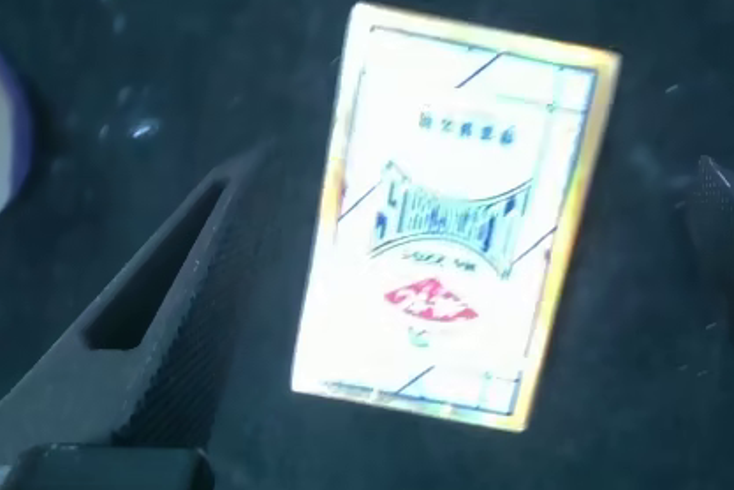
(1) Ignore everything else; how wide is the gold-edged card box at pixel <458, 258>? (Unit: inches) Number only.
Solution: 2.3
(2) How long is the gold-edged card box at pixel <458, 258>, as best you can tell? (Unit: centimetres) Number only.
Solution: 9.3
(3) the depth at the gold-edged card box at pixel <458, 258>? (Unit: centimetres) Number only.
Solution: 13.3
